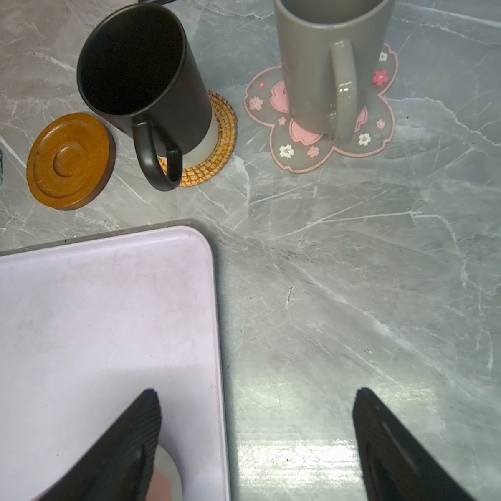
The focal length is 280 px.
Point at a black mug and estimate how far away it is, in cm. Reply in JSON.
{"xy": [138, 79], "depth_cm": 25.5}
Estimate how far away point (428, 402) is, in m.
0.222
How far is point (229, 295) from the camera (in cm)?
26.8
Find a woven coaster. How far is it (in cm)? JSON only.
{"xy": [197, 174], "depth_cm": 29.2}
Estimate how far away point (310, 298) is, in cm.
25.3
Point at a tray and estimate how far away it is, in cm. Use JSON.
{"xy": [36, 338], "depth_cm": 29.7}
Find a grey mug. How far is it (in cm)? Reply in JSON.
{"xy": [330, 34], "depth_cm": 17.0}
